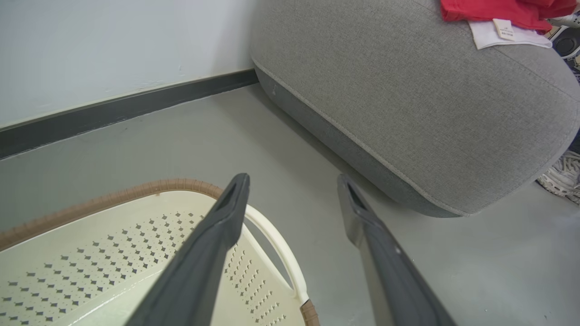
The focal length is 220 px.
Taking depth into account, the spot at x=106, y=203 and the spot at x=422, y=60 are 15.6 inches apart.
From the viewpoint of this photo, the dark baseboard @ x=113, y=115 is 15.6 inches away.
Measured from the camera, the closer of the plain white wall @ x=113, y=45 and the spot at x=106, y=203 is the spot at x=106, y=203.
The distance of the plain white wall @ x=113, y=45 from the dark baseboard @ x=113, y=115 is about 4.9 inches.
The spot at x=135, y=212 appears at a camera distance of 8.3 inches.
Measured in 3D, the distance from the spot at x=135, y=212 to the spot at x=375, y=224 is 8.7 inches.
